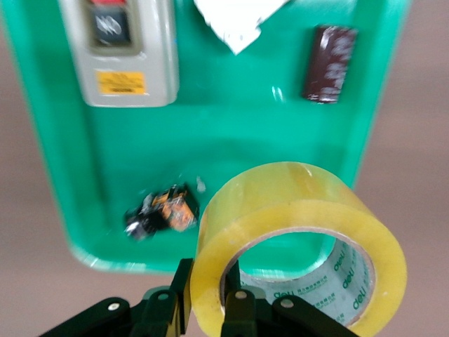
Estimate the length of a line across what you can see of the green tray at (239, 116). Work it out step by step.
Real size ≈ 26.4 cm
Opposite edges: (38, 136), (368, 136)
Apparent size = 368 − 38 = 330 px
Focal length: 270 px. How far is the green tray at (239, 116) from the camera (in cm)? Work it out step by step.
Distance = focal length × real size ÷ apparent size = 270 × 26.4 ÷ 330 = 21.6 cm
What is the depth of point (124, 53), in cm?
16.8
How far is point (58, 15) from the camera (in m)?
0.199
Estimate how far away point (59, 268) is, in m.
0.333
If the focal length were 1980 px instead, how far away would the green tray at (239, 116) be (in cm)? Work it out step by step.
Distance = focal length × real size ÷ apparent size = 1980 × 26.4 ÷ 330 = 158.4 cm
